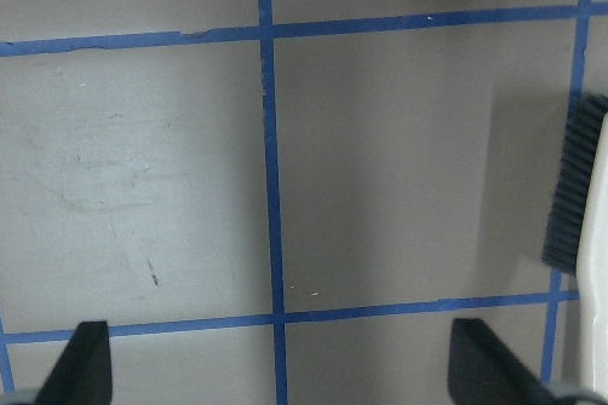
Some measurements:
Tool tip moves 15 cm along its heading. Still short of the white brush handle at (597, 252) afterwards? Answer yes or no. yes
left or right for the white brush handle at (597, 252) Hmm, right.
